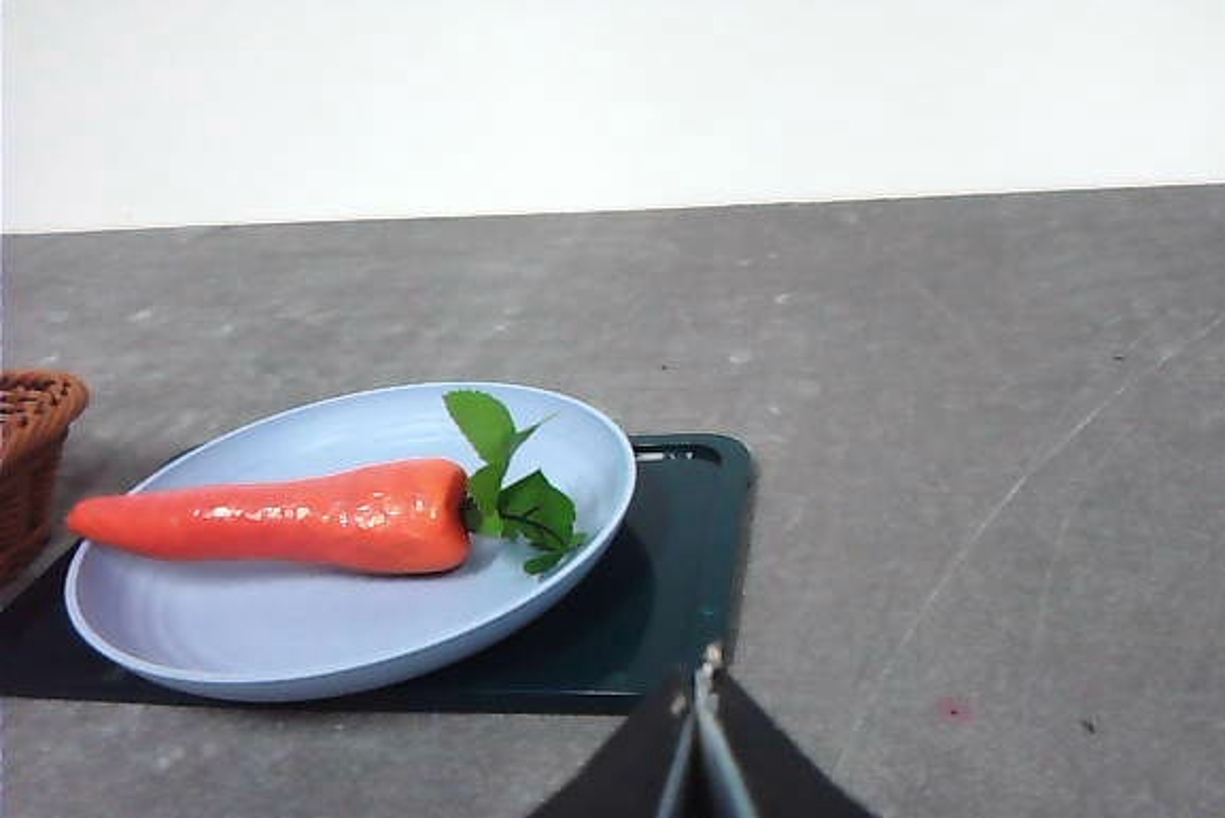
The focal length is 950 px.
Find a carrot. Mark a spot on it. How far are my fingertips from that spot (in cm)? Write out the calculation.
Where the fingertips would meet: at (703, 736), depth ≈ 12.3 cm
Carrot: at (378, 519), depth ≈ 33.0 cm
Forward = object depth − fingertip depth = 33.0 − 12.3 = 20.7 cm
Right of the fingertips ≈ -11.0 cm
Down from the fingertips ≈ -2.5 cm
Distance = √(forward² + right² + down²) = √(20.7² + (-11.0)² + (-2.5)²) = 23.6 cm
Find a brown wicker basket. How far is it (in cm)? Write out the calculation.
Pixel: (39, 402)
Edge pixels: (44, 370), (44, 544)
Span in pixels = 544 − 370 = 174 px
True span ≈ 7.3 cm
Depth = focal length × true span ÷ span in pixels = 950 × 7.3 ÷ 174 = 39.9 cm
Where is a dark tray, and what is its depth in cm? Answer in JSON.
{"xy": [640, 621], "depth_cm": 33.0}
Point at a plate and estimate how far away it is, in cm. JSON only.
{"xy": [238, 632], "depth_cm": 33.6}
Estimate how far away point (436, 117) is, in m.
0.73
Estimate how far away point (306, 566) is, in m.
0.36
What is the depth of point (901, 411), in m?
0.45
